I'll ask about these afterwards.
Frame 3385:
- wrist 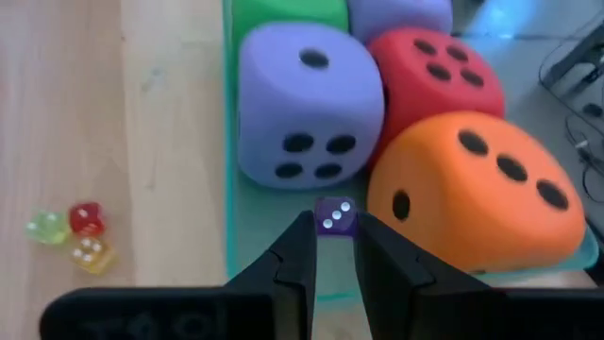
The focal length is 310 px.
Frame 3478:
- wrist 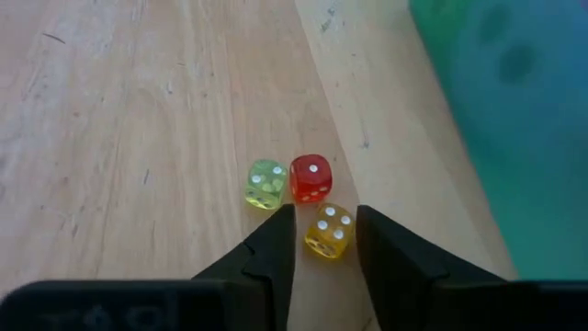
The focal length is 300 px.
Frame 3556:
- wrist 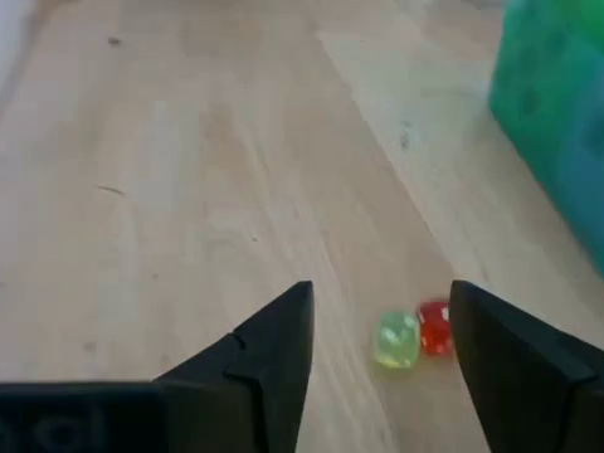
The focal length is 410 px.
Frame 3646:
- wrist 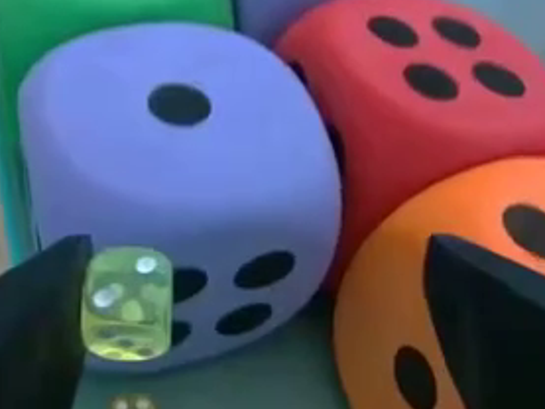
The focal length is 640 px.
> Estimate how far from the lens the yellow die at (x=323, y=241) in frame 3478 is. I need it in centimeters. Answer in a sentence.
Judging by eye, the yellow die at (x=323, y=241) in frame 3478 is 10.0 cm from the camera.
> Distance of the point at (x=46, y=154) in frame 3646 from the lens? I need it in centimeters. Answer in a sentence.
Relative to the camera, the point at (x=46, y=154) in frame 3646 sits at a depth of 15.4 cm.
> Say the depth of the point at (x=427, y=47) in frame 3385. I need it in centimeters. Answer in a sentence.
Judging by eye, the point at (x=427, y=47) in frame 3385 is 20.2 cm from the camera.
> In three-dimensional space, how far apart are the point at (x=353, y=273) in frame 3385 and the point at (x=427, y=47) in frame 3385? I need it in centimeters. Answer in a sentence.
The vector from the point at (x=353, y=273) in frame 3385 to the point at (x=427, y=47) in frame 3385 has a length of 15.5 cm.
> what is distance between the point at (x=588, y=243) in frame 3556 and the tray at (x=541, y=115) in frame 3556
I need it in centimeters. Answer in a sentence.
From the point at (x=588, y=243) in frame 3556 to the tray at (x=541, y=115) in frame 3556 it is 7.0 cm.
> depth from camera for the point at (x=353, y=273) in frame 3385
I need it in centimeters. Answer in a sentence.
Looking through the camera, the point at (x=353, y=273) in frame 3385 is about 19.1 cm away.
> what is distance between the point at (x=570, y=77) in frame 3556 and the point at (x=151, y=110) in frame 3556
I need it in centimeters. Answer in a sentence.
distance from the point at (x=570, y=77) in frame 3556 to the point at (x=151, y=110) in frame 3556 is roughly 21.3 cm
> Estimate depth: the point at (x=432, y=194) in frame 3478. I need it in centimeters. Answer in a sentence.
Relative to the camera, the point at (x=432, y=194) in frame 3478 sits at a depth of 13.1 cm.
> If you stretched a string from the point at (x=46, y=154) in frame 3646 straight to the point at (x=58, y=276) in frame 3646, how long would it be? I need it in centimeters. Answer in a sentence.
The point at (x=58, y=276) in frame 3646 lies at a distance from the point at (x=46, y=154) in frame 3646 of about 7.7 cm.
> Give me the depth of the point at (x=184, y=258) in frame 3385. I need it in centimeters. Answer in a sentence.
The picture puts the point at (x=184, y=258) in frame 3385 at a depth of 17.4 cm.
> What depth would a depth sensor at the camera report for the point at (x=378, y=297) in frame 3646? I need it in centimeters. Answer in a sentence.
The depth of the point at (x=378, y=297) in frame 3646 is 18.3 cm.
